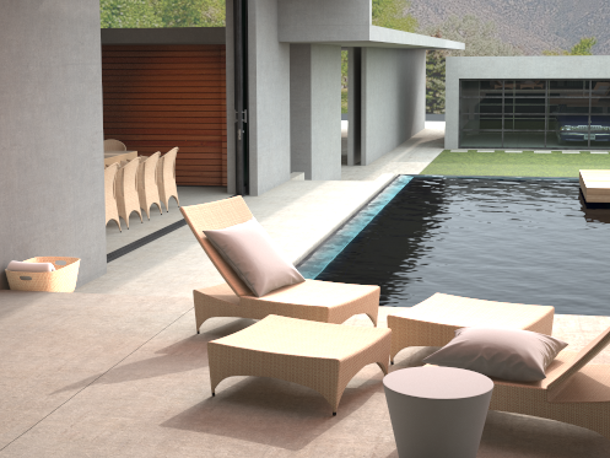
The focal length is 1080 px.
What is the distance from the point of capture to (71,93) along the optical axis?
9670 millimetres

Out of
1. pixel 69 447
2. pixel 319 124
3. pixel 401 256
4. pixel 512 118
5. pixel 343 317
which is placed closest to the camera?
pixel 69 447

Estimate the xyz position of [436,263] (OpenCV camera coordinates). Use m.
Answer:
(1.34, 0.35, 11.15)

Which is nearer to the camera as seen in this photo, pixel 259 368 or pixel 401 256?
pixel 259 368

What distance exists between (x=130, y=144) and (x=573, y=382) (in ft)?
56.0

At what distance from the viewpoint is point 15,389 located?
233 inches

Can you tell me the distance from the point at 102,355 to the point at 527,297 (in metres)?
4.34

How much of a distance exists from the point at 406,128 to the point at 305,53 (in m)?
16.4

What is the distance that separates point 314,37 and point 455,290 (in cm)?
843

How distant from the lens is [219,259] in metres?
6.99

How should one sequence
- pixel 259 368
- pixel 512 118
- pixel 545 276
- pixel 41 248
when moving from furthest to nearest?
pixel 512 118, pixel 545 276, pixel 41 248, pixel 259 368

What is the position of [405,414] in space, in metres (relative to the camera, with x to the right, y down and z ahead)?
(0.42, 0.77, 4.58)

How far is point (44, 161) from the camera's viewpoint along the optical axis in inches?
361

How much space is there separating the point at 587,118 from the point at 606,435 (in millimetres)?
28382

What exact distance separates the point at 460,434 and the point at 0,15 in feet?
17.8

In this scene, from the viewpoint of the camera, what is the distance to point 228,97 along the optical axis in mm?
16339

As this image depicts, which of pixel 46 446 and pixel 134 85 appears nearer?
pixel 46 446

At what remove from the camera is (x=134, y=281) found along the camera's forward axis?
33.5 ft

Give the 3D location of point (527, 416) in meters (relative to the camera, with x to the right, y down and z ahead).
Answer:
(1.11, 0.93, 5.47)

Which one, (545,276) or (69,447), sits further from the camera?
(545,276)

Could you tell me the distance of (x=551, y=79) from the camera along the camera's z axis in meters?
32.1

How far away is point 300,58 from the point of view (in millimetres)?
20248

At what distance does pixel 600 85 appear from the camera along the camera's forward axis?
31.9 meters
